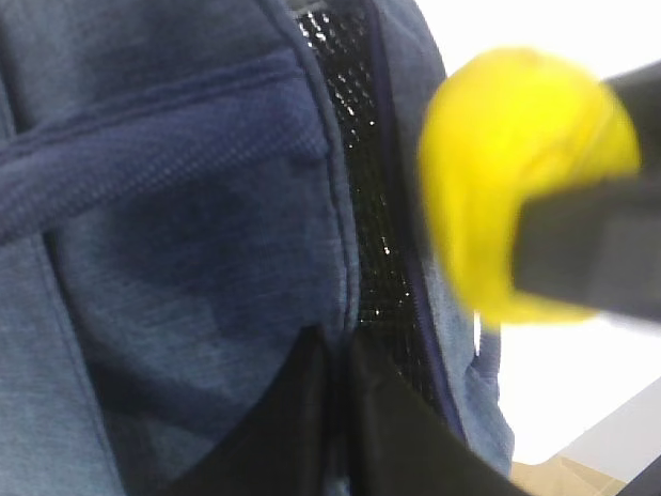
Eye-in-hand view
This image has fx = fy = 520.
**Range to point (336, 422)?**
Roughly 11.1 centimeters.

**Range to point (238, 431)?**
Roughly 7.9 centimeters.

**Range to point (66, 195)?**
Roughly 10.3 centimeters.

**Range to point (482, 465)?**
Roughly 6.9 centimeters.

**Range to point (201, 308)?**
Roughly 11.3 centimeters.

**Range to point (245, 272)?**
Roughly 11.1 centimeters.

